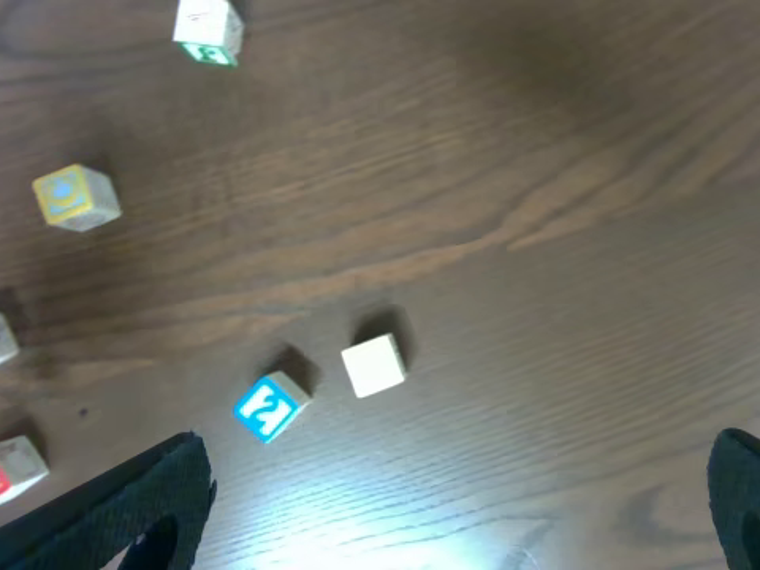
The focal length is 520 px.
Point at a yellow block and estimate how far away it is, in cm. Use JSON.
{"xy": [64, 187], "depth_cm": 31.3}
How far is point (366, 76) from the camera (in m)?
0.35
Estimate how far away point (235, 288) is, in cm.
34.3
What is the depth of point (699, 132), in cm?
35.7
